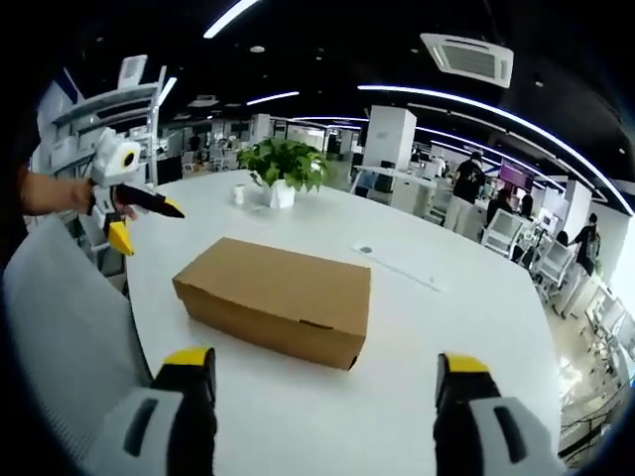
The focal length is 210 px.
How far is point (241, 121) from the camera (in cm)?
559.8
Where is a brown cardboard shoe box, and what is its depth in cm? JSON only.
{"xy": [296, 304], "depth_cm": 25.7}
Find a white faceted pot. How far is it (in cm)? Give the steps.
Pixel: (279, 195)
Edges: (264, 193), (295, 193)
Size in the image = 295 - 264 = 31 px
Real size ≈ 13.1 cm
Depth = focal length × real size / size in the image = 210 × 13.1 / 31 = 88.7 cm
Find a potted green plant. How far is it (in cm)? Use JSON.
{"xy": [288, 166], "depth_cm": 73.9}
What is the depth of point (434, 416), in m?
0.197
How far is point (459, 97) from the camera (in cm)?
240.8
